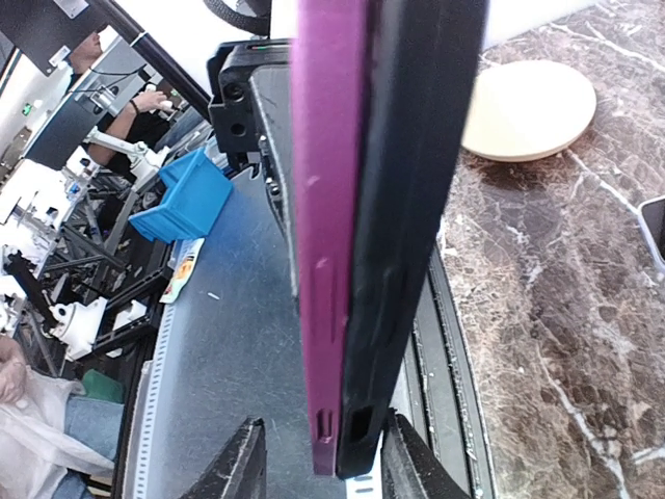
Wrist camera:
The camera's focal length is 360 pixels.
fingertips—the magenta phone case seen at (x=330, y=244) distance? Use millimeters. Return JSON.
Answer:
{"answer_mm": 65}
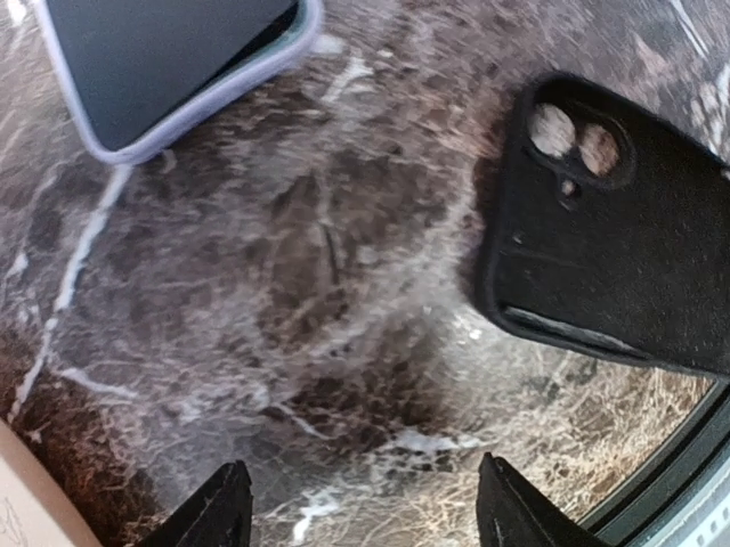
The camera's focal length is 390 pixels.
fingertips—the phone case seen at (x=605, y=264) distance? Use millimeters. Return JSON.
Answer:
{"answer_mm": 94}
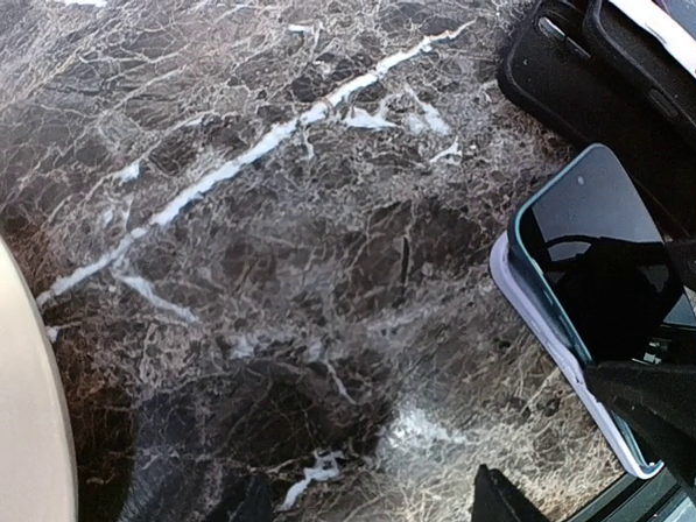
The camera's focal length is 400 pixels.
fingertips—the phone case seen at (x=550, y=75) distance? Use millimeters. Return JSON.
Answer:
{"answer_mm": 192}
